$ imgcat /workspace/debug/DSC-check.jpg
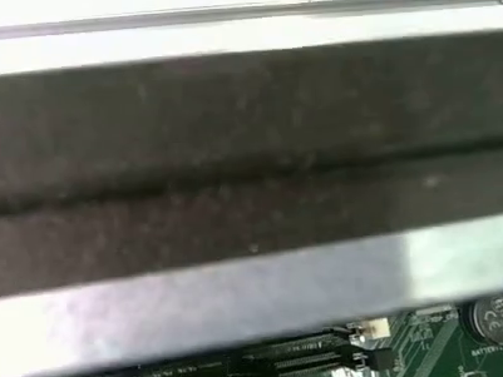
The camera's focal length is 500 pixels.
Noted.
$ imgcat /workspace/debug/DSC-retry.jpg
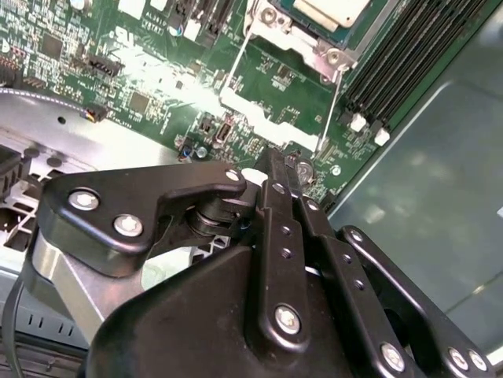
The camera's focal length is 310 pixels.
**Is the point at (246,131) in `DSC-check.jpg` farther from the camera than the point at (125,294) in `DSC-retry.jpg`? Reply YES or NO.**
NO.

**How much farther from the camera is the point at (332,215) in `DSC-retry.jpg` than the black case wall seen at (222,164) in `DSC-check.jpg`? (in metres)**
0.217 m.

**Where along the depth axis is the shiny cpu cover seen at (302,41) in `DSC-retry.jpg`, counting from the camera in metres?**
0.182 m.

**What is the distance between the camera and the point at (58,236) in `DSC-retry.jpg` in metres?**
0.067 m.

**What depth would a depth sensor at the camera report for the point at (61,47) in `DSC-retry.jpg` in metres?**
0.189 m.

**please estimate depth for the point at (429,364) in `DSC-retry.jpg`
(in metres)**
0.080 m.

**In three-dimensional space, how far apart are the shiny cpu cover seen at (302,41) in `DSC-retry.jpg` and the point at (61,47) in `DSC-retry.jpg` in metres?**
0.147 m.

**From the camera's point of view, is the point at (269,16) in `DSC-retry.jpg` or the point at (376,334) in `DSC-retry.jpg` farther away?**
The point at (269,16) in `DSC-retry.jpg`.

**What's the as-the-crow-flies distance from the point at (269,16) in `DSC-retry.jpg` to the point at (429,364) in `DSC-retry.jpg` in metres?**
0.176 m.

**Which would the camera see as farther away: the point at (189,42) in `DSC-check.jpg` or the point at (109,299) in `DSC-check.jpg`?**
The point at (189,42) in `DSC-check.jpg`.

